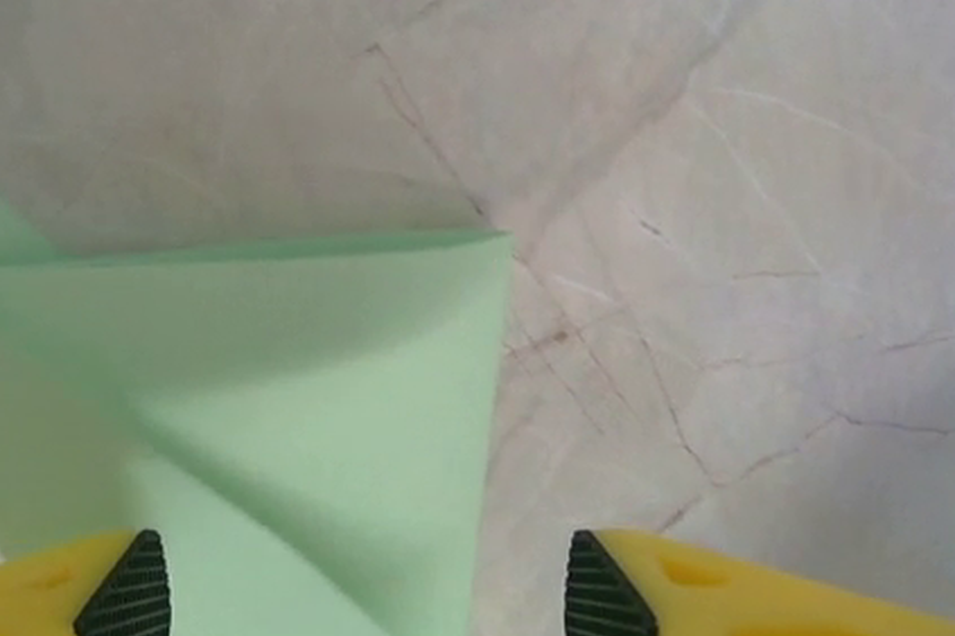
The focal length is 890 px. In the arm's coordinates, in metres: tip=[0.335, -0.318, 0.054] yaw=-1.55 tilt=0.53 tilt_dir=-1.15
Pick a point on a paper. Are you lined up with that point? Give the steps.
Paper: pixel (272, 404)
Going straight down, the gripper lands at: (245, 442)
Offset right in the picture ≈ 0.004 m
Offset up in the picture ≈ 0.005 m
Picture right, in the arm's axes = (cos(yaw), sin(yaw)) = (cos(-1.55), sin(-1.55)) = (0.021, -1.000)
Picture up, in the arm's axes = (-sin(yaw), cos(yaw)) = (1.000, 0.021)
Move = offset right · picture right + offset up · picture up = 0.004 · (0.021, -1.000) + 0.005 · (1.000, 0.021) = (0.005, -0.004) m
Goal = tip + move = (0.335, -0.318) + (0.005, -0.004) = (0.340, -0.322) m
Length of the move = √(0.005² + (-0.004)²) = 0.006 m
Lined up (within 0.02 m)? 0.006 < 0.02, so yes
